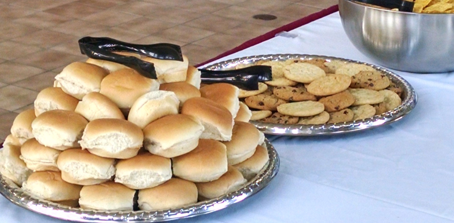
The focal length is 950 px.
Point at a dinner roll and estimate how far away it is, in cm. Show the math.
Pixel: (112, 138)
Edges: (82, 136), (143, 140)
Span in pixels = sqrt((143 - 82)^2 + (140 - 136)^2) = 61 px
Real span ≈ 8.5 cm
Depth = focal length * real span / span in pixels = 950 * 8.5 / 61 = 132.4 cm
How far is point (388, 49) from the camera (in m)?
1.88
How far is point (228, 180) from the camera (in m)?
1.38
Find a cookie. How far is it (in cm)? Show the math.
Pixel: (301, 108)
Edges: (277, 109), (324, 107)
Span in pixels = sqrt((324 - 277)^2 + (109 - 107)^2) = 47 px
Real span ≈ 8.1 cm
Depth = focal length * real span / span in pixels = 950 * 8.1 / 47 = 163.7 cm
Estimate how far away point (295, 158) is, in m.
1.56
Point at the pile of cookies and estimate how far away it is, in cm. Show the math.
Pixel: (320, 92)
Edges: (240, 93), (401, 90)
Span in pixels = sqrt((401 - 240)^2 + (93 - 90)^2) = 161 px
Real span ≈ 28.8 cm
Depth = focal length * real span / span in pixels = 950 * 28.8 / 161 = 169.9 cm
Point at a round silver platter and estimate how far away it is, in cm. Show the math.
Pixel: (336, 126)
Edges: (205, 68), (409, 112)
Span in pixels = sqrt((409 - 205)^2 + (112 - 68)^2) = 209 px
Real span ≈ 35.5 cm
Depth = focal length * real span / span in pixels = 950 * 35.5 / 209 = 161.4 cm
